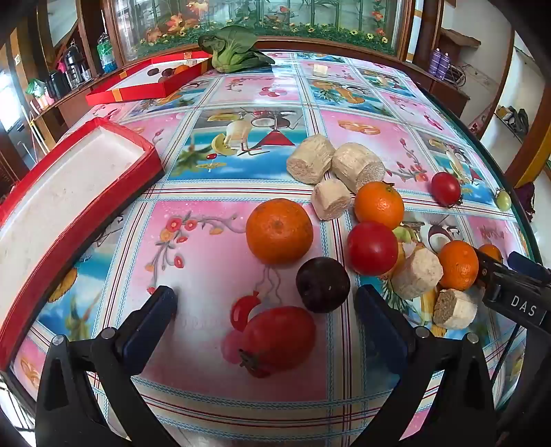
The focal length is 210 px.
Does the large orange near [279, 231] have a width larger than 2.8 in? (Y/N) N
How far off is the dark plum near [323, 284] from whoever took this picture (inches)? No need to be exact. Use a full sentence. In camera coordinates, the dark plum near [323, 284] has a depth of 4 in.
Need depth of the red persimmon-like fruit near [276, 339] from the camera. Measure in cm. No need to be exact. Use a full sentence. Relative to the camera, the red persimmon-like fruit near [276, 339] sits at a depth of 8 cm.
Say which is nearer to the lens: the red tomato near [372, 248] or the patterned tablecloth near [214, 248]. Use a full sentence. In this photo, of the red tomato near [372, 248] and the patterned tablecloth near [214, 248], the one closer to the camera is the red tomato.
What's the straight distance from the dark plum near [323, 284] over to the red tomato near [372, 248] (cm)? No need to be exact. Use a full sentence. The segment joining the dark plum near [323, 284] and the red tomato near [372, 248] has a length of 3 cm.
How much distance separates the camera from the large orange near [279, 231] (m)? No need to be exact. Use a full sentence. Relative to the camera, the large orange near [279, 231] sits at a depth of 0.10 m.
